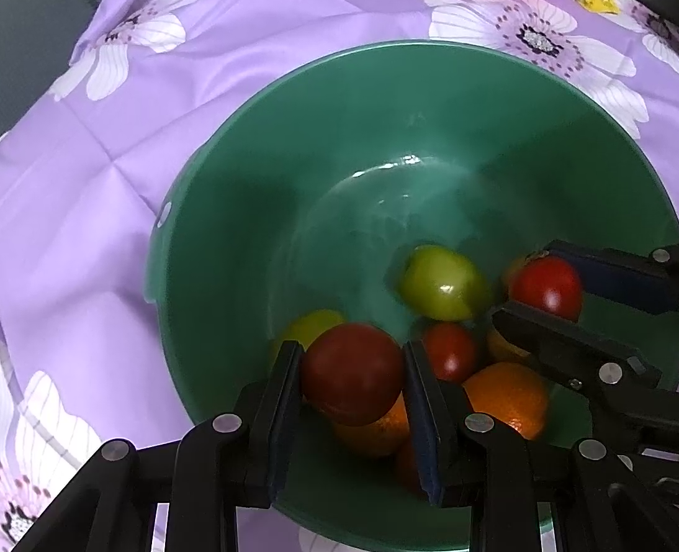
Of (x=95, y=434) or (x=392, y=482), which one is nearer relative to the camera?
(x=392, y=482)

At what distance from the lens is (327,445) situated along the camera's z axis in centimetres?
14.7

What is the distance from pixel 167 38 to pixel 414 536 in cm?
39.7

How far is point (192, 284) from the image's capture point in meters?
0.14

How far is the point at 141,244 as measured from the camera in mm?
213

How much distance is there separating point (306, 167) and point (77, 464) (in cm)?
20.6

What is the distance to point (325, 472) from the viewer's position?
13.1cm

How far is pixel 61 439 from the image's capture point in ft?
0.51

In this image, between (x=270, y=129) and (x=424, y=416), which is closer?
(x=424, y=416)

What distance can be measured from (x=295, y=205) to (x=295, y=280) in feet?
0.13

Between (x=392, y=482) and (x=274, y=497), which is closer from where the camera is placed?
(x=274, y=497)

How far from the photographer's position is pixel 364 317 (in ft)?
0.61

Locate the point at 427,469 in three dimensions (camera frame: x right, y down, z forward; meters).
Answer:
(0.019, 0.044, 0.077)

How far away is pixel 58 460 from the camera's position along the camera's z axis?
153 mm

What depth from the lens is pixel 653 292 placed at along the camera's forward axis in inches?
3.79

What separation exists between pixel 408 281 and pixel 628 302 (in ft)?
0.31

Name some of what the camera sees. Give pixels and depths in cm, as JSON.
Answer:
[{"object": "dark red fruit", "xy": [352, 371], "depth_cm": 10.3}, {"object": "purple flowered cloth", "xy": [48, 212], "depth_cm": 23.3}]

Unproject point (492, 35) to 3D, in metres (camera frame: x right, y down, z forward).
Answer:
(0.135, -0.213, 0.273)
